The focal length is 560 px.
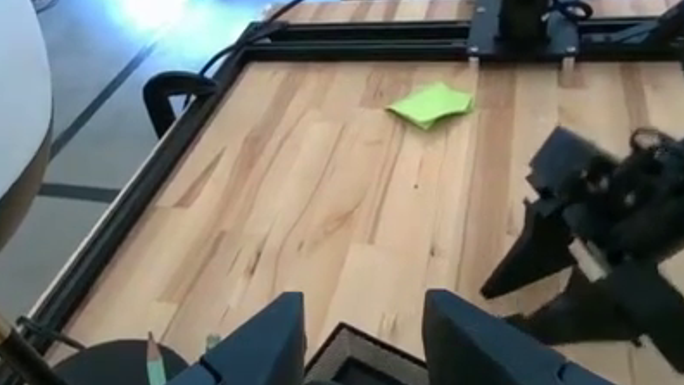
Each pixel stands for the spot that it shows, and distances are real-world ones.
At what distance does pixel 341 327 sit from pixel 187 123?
368 millimetres

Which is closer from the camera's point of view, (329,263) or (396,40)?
(329,263)

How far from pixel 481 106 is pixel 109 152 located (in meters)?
1.881

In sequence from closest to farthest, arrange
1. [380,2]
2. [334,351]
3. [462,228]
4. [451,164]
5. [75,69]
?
1. [334,351]
2. [462,228]
3. [451,164]
4. [380,2]
5. [75,69]

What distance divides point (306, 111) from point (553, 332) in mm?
412

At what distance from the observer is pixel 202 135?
0.666 meters

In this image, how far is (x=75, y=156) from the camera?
2.191 metres

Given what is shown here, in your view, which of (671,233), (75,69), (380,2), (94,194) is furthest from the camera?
(75,69)

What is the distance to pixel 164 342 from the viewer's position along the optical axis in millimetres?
445

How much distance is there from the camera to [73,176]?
2.087 metres

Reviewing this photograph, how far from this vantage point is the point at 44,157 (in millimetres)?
217

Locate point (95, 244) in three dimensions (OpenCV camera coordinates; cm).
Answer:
(-23.6, 5.0, 52.3)

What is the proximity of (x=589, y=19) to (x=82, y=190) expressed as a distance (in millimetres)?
1820

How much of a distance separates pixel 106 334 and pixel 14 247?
162.9cm

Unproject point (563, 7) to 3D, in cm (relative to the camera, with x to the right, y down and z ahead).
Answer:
(26.2, -21.8, 68.5)

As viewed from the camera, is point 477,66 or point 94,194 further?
point 94,194

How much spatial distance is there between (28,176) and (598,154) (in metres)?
0.288

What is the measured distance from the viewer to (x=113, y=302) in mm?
484

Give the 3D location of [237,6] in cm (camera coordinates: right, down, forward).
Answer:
(-57.8, -102.0, 309.7)

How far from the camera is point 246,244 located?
0.519 metres

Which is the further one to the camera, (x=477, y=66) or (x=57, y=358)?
(x=477, y=66)

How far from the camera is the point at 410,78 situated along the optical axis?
2.306 feet

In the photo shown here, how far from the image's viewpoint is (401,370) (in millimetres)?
388
